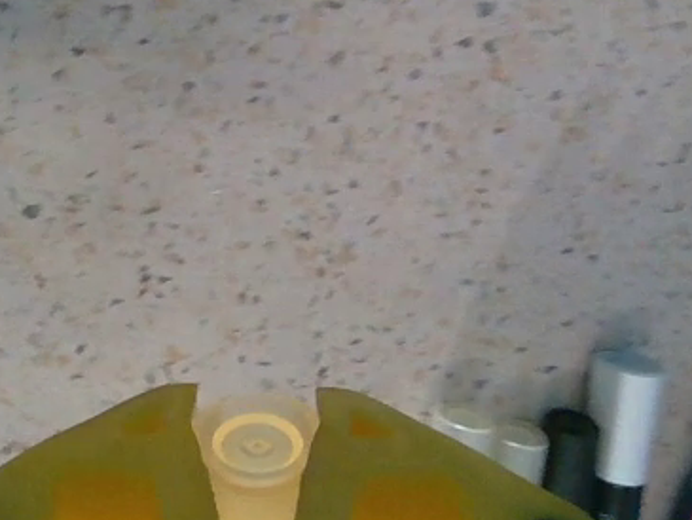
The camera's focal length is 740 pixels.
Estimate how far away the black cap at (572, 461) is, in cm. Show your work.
True span ≈ 1.2 cm
Opposite edges: (546, 461), (594, 461)
Apparent span = 594 - 546 = 48 px
Depth = focal length × true span / apparent span = 740 × 1.2 / 48 = 18.5 cm
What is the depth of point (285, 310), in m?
0.168
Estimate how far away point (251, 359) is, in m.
0.168
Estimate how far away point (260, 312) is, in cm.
16.7
